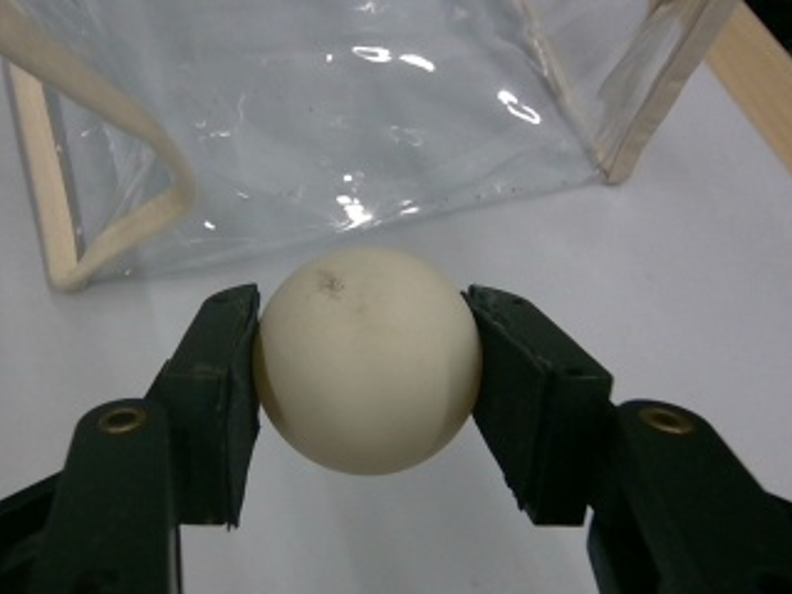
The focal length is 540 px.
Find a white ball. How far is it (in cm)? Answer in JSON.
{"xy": [367, 340], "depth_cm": 6.6}
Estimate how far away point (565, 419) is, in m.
0.067
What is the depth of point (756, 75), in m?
0.322
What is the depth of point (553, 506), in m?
0.073
